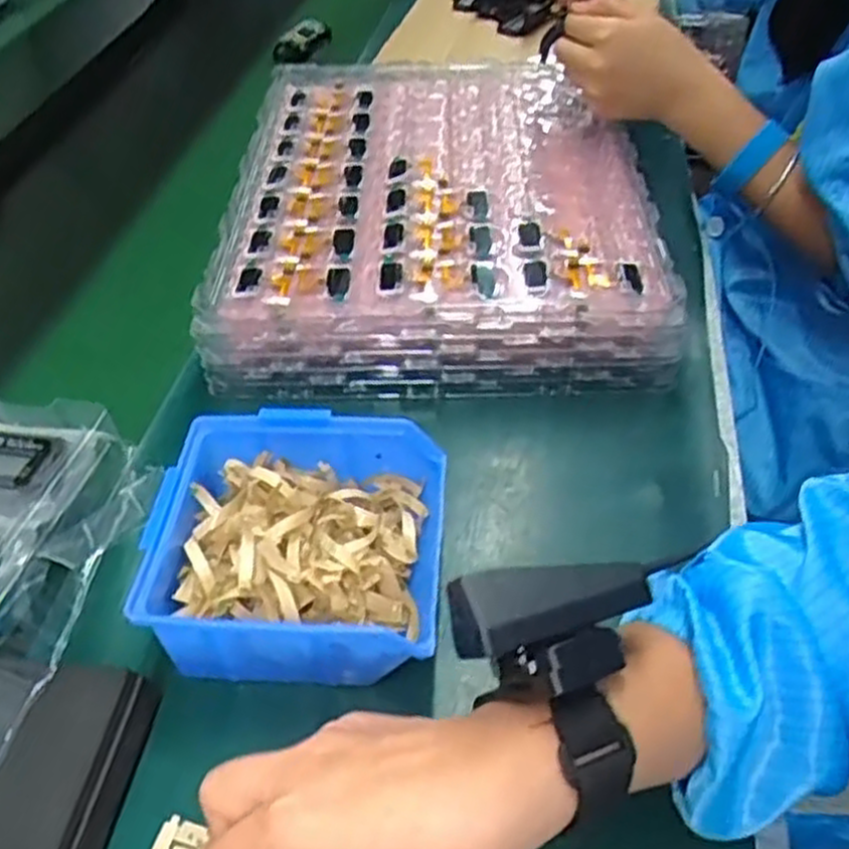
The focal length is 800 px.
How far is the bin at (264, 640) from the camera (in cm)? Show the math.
Endpoints: (141, 542), (442, 542)
Actual span ≈ 15.4 cm
Span in pixels = 442 − 141 = 301 px
Distance from the camera = focal length × actual span ÷ span in pixels = 800 × 15.4 ÷ 301 = 40.9 cm
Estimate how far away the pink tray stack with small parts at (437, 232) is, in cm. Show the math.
Endpoints: (193, 294), (685, 294)
Actual span ≈ 40.5 cm
Span in pixels = 685 − 193 = 492 px
Distance from the camera = focal length × actual span ÷ span in pixels = 800 × 40.5 ÷ 492 = 65.9 cm
